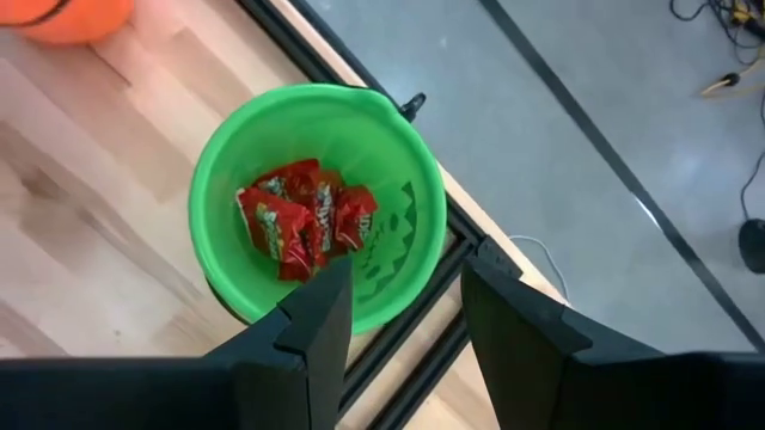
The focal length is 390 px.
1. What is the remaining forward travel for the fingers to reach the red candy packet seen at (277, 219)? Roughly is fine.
19 cm
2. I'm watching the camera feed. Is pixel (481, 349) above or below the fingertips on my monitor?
below
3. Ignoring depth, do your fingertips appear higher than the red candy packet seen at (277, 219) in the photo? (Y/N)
N
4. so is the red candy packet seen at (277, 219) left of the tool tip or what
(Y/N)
Y
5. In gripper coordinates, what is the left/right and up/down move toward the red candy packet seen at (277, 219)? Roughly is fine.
9 cm to the left, 6 cm down
